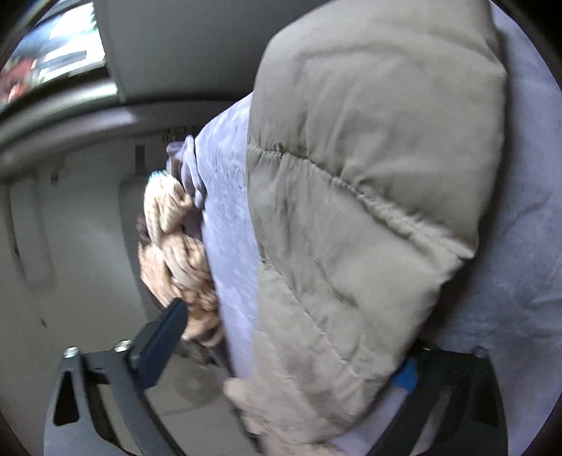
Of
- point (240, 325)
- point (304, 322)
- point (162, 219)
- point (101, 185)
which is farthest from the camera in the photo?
point (101, 185)

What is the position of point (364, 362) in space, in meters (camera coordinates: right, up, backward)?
(0.040, -0.057, -0.080)

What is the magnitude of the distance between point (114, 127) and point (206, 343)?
1.188 m

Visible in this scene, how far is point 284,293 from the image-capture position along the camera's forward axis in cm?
15.2

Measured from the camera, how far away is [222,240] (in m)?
0.307

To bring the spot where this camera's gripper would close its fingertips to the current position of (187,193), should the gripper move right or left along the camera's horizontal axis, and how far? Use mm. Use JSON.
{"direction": "left", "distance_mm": 197}

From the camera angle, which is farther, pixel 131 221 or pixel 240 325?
pixel 131 221

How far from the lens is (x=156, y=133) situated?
1.386 meters

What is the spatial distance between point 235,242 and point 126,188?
159.2 centimetres

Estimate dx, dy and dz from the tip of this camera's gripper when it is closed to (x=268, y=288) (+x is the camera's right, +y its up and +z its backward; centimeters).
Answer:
(-0.7, -0.5, -4.1)

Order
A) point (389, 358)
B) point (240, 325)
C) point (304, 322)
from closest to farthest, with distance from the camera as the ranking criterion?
point (389, 358) → point (304, 322) → point (240, 325)

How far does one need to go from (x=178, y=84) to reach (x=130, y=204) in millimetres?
973

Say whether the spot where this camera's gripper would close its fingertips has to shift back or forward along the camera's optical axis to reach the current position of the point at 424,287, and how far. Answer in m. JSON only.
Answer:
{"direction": "back", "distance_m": 0.083}

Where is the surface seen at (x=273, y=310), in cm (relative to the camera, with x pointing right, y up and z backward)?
(-0.2, -5.9, -16.5)

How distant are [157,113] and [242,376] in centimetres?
129.8

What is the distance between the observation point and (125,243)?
53.61 inches

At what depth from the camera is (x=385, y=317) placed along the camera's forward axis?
0.064 m

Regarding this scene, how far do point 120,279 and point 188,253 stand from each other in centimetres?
145.9

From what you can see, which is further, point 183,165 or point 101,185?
point 101,185

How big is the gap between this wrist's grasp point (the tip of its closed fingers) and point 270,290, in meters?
0.039

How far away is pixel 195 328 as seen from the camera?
0.574 metres

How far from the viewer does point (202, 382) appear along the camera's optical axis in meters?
1.879

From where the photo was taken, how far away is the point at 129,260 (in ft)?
4.601

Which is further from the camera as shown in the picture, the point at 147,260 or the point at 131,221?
the point at 131,221

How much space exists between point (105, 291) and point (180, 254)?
160.1 cm

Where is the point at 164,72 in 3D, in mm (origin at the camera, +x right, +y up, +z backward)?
(-509, 750, -676)

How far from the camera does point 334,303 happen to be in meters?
0.097
